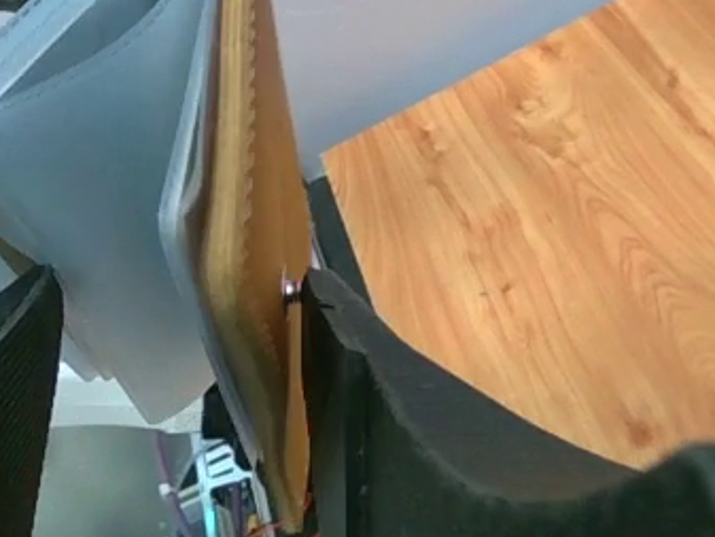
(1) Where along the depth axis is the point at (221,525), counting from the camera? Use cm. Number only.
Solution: 59.9
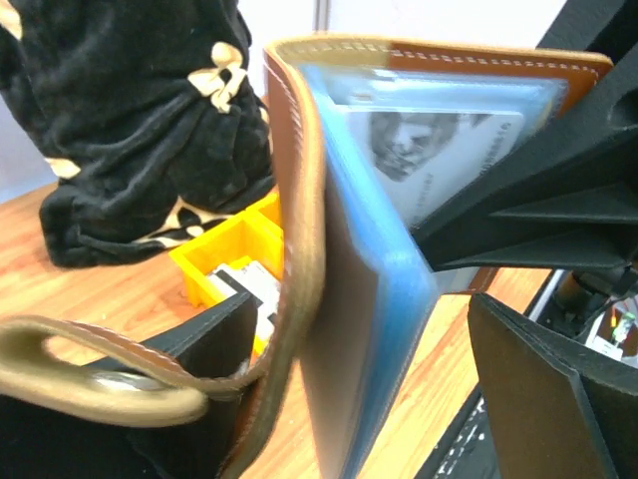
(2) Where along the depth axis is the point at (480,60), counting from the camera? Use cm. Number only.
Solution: 9.6
